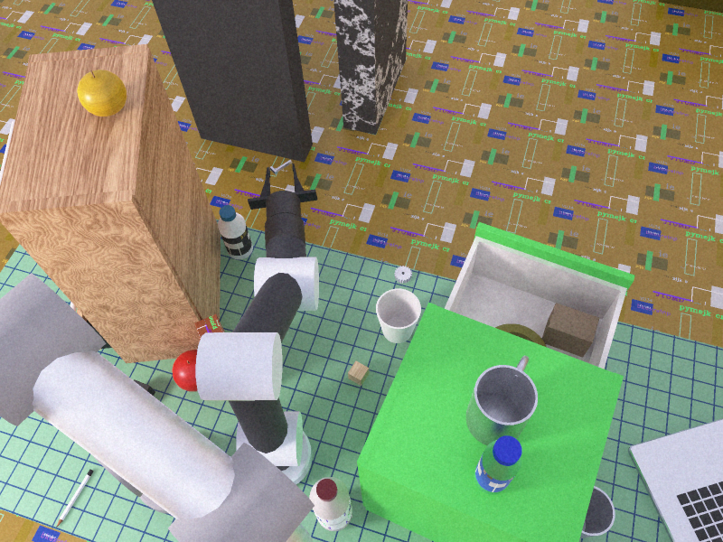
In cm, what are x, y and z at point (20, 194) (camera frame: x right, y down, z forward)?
(-43.3, -9.7, 83.1)

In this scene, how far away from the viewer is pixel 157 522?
1.090 metres

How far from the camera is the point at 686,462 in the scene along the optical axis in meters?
1.101

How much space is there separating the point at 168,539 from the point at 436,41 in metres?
2.145

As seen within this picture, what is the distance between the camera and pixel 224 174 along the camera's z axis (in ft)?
7.554

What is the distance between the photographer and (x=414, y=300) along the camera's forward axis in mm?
1195

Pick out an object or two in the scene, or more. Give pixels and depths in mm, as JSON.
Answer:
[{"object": "bottle", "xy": [498, 465], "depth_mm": 726}]

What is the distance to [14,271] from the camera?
1348 millimetres

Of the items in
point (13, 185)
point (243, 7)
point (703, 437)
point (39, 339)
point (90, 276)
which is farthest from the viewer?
point (243, 7)

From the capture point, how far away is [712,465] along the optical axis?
1.097 metres

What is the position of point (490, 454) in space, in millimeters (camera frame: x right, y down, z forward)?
(145, 206, 734)

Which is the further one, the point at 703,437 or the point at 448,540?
the point at 703,437

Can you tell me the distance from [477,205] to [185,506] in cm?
175.4

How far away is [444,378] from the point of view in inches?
35.18

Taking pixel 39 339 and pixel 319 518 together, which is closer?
pixel 39 339

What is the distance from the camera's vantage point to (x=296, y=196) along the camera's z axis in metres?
1.114

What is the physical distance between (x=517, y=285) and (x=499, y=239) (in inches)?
4.35

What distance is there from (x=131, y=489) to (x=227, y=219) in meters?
0.522
